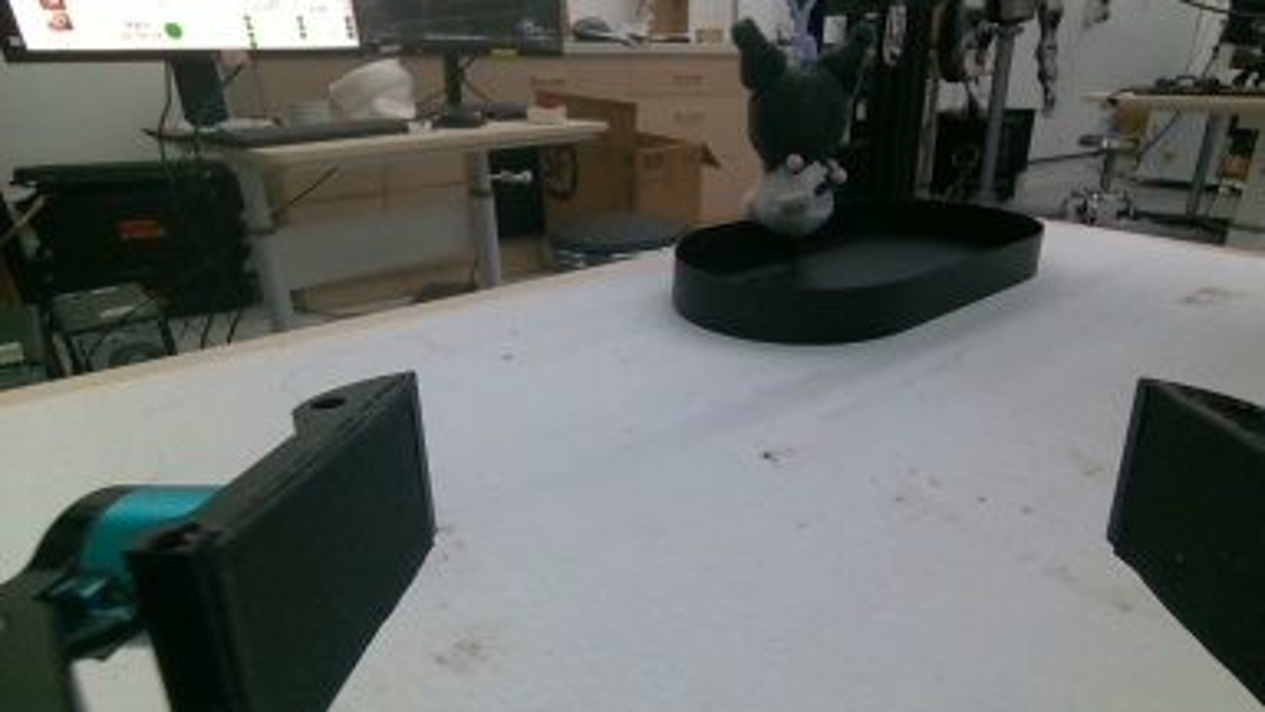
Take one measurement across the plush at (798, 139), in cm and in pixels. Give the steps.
Actual size ≈ 11.1 cm
Opposite edges: (796, 235), (801, 64)
Apparent size = sqrt((801 - 796)^2 + (235 - 64)^2) = 171 px
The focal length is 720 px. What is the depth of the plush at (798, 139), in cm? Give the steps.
Depth = focal length * actual size / apparent size = 720 * 11.1 / 171 = 46.7 cm
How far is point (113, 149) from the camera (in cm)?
229.2
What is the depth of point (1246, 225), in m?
1.81
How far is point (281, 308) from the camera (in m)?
1.63
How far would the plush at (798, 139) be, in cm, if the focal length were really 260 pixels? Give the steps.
Depth = focal length * actual size / apparent size = 260 * 11.1 / 171 = 16.9 cm
